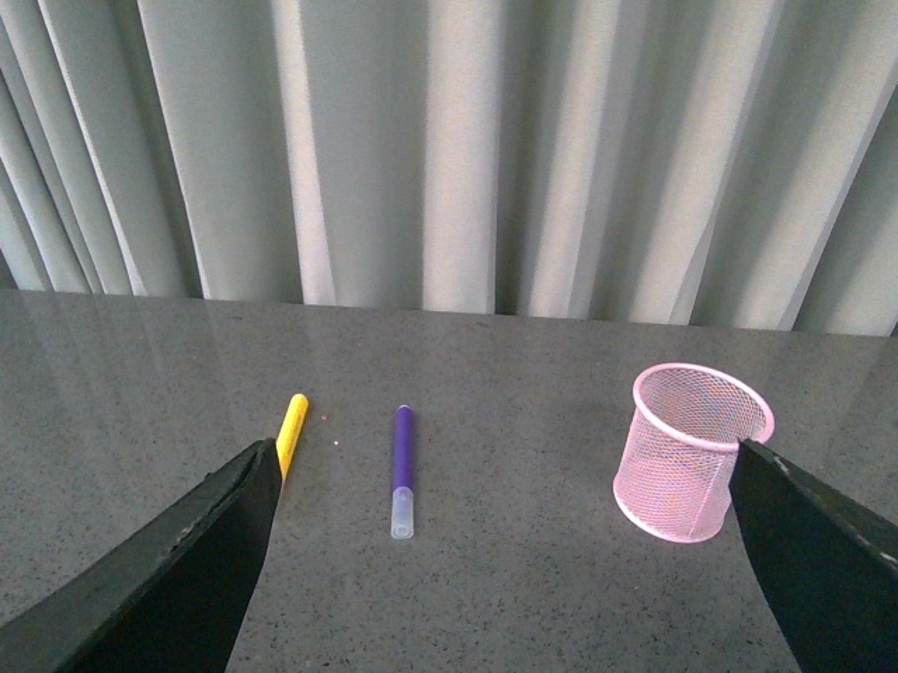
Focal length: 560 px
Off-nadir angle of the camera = 60°
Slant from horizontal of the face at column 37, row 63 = 82°
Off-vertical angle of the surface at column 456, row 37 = 8°
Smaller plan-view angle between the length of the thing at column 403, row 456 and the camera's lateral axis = 87°
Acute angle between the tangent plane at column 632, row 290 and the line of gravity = 5°
